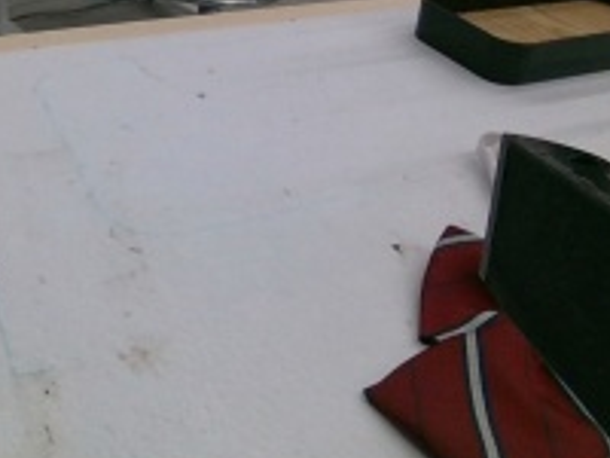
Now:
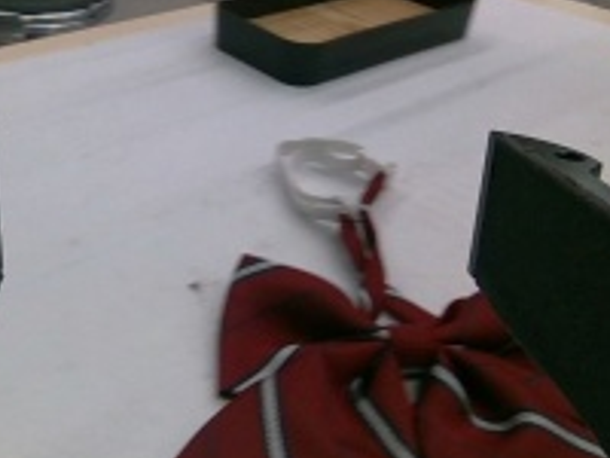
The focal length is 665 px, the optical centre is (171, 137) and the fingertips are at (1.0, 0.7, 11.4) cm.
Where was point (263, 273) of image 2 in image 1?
[465, 244]
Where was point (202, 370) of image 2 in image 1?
[405, 317]
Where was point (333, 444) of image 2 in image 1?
[532, 397]
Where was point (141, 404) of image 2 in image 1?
[350, 334]
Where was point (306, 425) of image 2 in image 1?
[506, 378]
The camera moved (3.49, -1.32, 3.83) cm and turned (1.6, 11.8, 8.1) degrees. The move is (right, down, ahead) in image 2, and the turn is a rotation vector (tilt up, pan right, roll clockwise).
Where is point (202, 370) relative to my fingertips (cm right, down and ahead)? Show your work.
Match in image 1: (405, 317)
Lens distortion: small
Without the rotation = (405, 317) rotated by (-1.6, -11.8, -8.1) degrees = (284, 303)
Disparity in x = 284 − 202 = 82 px
Pixels from centre = 284 − 171 = 113 px
Depth = (focal length × move right − pixels from centre × move ahead) ÷ disparity = (665 × 3.49 − 113 × 3.83) ÷ 82 = (2320.85 − 432.79) ÷ 82 = 1888.06 ÷ 82 = 23.0 cm
Right of the camera = (x − centre x) × depth ÷ focal length = (202 − 171) × 23.0 ÷ 665 = 1.1 cm
Down from the camera = (y − centre y) × depth ÷ focal length = (370 − 137) × 23.0 ÷ 665 = 8.1 cm
Offset = (right, down, depth) − fingertips = (1.1, 8.1, 23.0) − (1.0, 0.7, 11.4) = (0.1, 7.4, 11.6) cm
Between the fingers? no
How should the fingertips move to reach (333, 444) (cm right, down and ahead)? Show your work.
Match in image 1: (532, 397)
Lens distortion: small
Without the rotation = (532, 397) rotated by (-1.6, -11.8, -8.1) degrees = (404, 354)
Disparity in y = 354 − 444 = -90 px
Pixels from centre = 354 − 137 = 217 px
Depth = (focal length × move down − pixels from centre × move ahead) ÷ disparity = (665 × (-1.32) − 217 × 3.83) ÷ (-90) = (-877.8 − 831.11) ÷ (-90) = -1708.91 ÷ (-90) = 19.0 cm
Right of the camera = (x − centre x) × depth ÷ focal length = (333 − 171) × 19.0 ÷ 665 = 4.6 cm
Down from the camera = (y − centre y) × depth ÷ focal length = (444 − 137) × 19.0 ÷ 665 = 8.8 cm
Offset = (right, down, depth) − fingertips = (4.6, 8.8, 19.0) − (1.0, 0.7, 11.4) = (3.6, 8.1, 7.6) cm
Between the fingers? no
